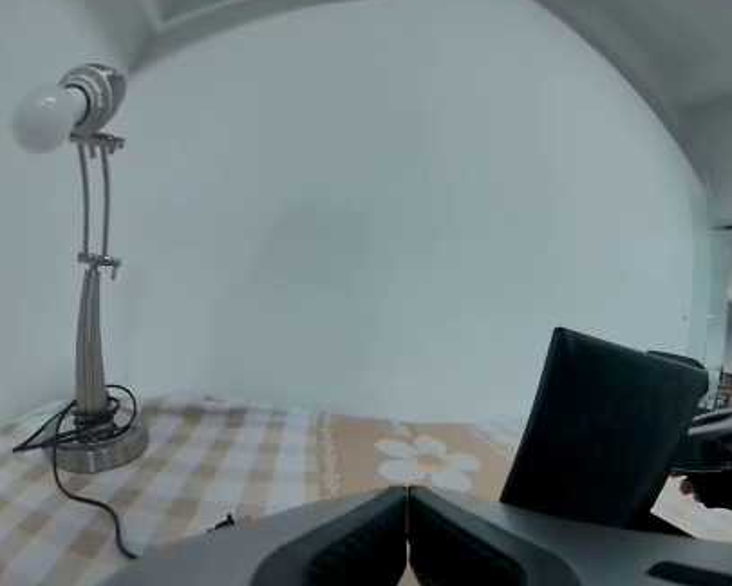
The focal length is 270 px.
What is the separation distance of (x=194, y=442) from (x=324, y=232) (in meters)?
0.421

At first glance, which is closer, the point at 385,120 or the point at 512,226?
the point at 385,120

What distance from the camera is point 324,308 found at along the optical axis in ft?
1.722

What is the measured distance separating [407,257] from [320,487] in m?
0.444

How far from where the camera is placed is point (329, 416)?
0.493 metres

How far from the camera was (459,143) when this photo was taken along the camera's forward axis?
0.612 metres

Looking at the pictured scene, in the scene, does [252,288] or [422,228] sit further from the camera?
[422,228]

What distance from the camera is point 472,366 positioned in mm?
579

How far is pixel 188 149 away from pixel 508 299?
0.768 m

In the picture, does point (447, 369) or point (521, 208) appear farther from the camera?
point (521, 208)

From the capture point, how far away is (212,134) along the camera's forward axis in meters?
0.505

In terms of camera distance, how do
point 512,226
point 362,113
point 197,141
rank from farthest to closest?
point 512,226, point 362,113, point 197,141

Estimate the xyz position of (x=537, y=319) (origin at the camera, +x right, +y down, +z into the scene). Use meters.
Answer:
(0.448, 0.054, 0.629)

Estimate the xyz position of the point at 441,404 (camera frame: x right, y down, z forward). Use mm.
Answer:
(169, 247, 557)

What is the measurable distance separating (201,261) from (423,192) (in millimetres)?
461

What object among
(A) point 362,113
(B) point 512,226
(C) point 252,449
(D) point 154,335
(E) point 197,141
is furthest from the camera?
(B) point 512,226

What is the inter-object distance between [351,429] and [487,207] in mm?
579

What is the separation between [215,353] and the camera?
0.479 m

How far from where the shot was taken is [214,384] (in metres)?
0.473

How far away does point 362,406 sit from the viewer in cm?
52.4

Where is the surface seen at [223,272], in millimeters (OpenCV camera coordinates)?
(-264, -45, 494)

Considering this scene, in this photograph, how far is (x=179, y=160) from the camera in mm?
490

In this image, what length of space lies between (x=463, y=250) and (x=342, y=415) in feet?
1.452
